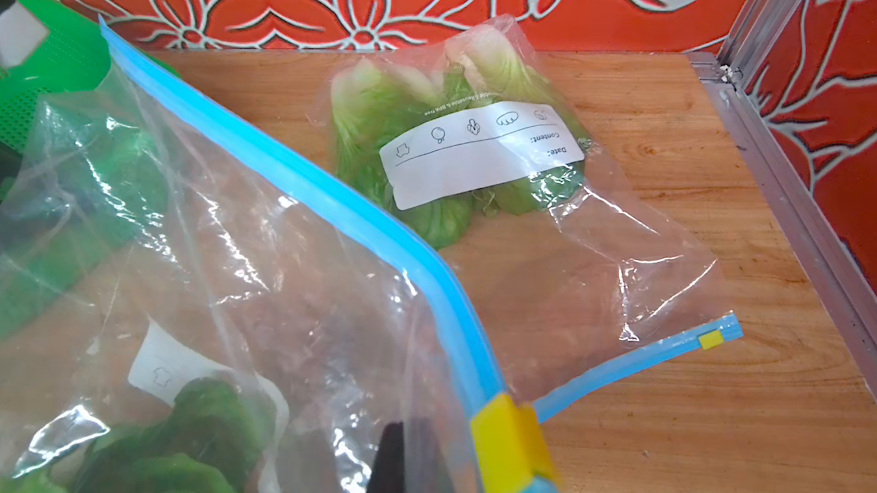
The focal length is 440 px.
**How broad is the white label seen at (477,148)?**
5.6cm.

